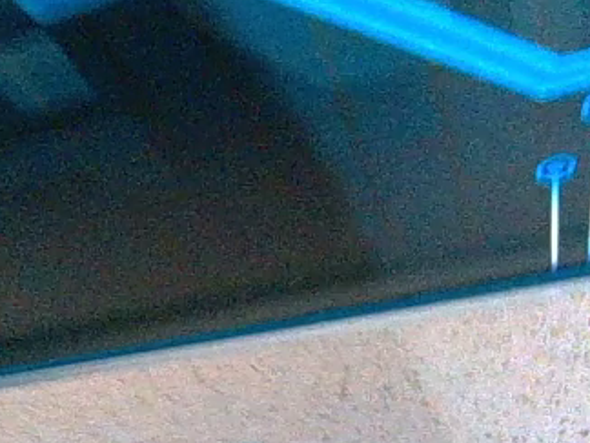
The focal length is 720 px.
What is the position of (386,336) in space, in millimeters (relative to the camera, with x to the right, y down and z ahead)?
(51, 65, 410)

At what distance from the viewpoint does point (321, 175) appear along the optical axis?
0.331 meters

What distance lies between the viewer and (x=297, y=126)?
0.993 ft

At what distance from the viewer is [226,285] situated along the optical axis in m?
0.412

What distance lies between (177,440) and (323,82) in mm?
237

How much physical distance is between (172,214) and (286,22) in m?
0.127

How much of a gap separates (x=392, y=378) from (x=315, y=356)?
46 mm

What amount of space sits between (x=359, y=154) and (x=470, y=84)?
0.056 metres

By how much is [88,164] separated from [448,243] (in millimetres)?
191

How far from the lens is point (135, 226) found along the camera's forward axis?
0.356m

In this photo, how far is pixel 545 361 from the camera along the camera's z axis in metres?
0.379

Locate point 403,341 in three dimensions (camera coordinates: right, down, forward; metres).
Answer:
(0.060, 0.068, 0.406)

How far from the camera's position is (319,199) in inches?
13.62

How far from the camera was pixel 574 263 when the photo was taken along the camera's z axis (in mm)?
407

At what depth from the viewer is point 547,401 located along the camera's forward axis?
0.369 metres

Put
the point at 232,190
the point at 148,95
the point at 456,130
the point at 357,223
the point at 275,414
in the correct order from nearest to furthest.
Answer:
the point at 148,95 < the point at 456,130 < the point at 232,190 < the point at 357,223 < the point at 275,414

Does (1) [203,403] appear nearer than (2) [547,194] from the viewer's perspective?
No

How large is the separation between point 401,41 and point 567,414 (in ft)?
0.691

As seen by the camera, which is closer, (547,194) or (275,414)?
(547,194)

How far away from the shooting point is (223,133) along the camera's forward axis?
0.992ft

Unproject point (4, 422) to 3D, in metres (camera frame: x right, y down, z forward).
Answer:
(-0.193, 0.133, 0.451)

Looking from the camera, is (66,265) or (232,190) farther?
(66,265)

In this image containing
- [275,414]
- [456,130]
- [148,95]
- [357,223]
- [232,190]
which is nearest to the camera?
[148,95]
